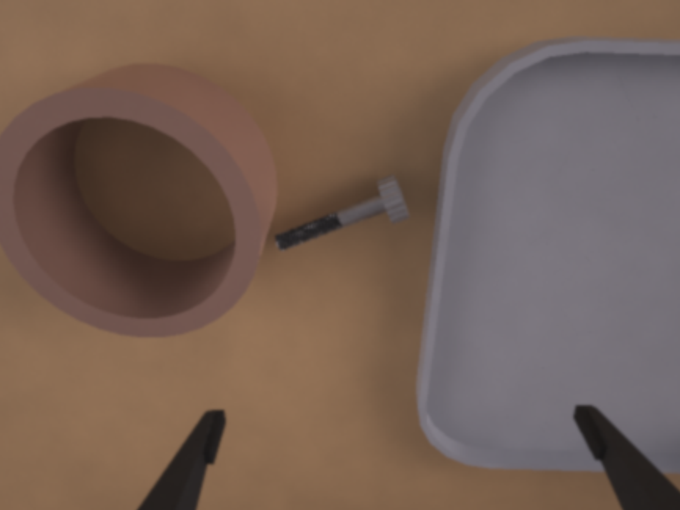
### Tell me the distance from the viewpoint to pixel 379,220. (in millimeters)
245 mm

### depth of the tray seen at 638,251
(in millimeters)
246 mm

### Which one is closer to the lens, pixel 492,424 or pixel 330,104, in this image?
pixel 330,104

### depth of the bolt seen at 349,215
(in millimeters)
231 mm

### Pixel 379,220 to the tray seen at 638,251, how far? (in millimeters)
116 mm

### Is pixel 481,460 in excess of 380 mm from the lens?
no

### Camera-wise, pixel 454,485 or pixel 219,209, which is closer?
pixel 219,209

